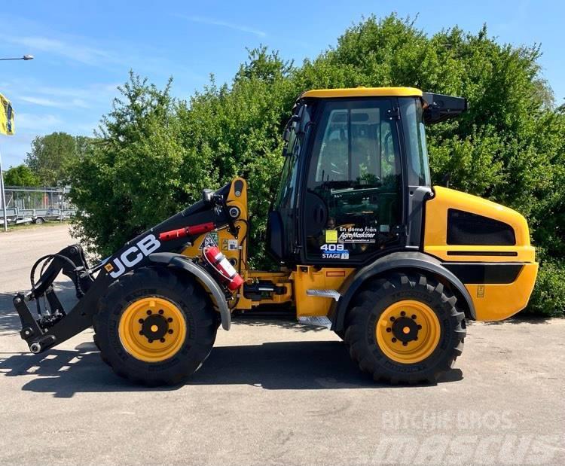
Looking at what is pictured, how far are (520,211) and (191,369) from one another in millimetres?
5618

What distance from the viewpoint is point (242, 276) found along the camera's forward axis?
5.79 meters

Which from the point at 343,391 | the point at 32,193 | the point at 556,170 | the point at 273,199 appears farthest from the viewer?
the point at 32,193

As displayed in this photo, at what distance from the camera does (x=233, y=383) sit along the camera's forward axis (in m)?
5.23

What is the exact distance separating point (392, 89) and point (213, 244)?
7.74 feet

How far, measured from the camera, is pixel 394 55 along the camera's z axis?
9.90 metres

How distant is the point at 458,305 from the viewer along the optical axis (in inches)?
211

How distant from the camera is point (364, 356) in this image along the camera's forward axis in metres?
5.09

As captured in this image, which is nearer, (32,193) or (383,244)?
(383,244)

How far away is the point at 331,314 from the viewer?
209 inches

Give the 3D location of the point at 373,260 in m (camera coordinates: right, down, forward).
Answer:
(0.89, 0.27, 5.37)

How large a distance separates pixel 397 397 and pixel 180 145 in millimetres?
5083

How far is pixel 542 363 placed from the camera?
5863mm

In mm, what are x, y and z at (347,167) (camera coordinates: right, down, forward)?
(639, -643, 5352)

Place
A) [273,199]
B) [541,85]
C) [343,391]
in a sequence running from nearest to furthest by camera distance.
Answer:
[343,391] → [273,199] → [541,85]

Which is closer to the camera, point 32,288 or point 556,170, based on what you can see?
point 32,288

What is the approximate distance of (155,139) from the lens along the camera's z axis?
813cm

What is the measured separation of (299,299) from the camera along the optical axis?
5488 millimetres

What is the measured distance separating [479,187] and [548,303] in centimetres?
191

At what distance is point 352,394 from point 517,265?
2040 mm

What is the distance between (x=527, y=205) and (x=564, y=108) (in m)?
3.03

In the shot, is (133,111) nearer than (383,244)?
No

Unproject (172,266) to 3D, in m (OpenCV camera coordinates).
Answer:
(-1.06, 0.32, 5.23)
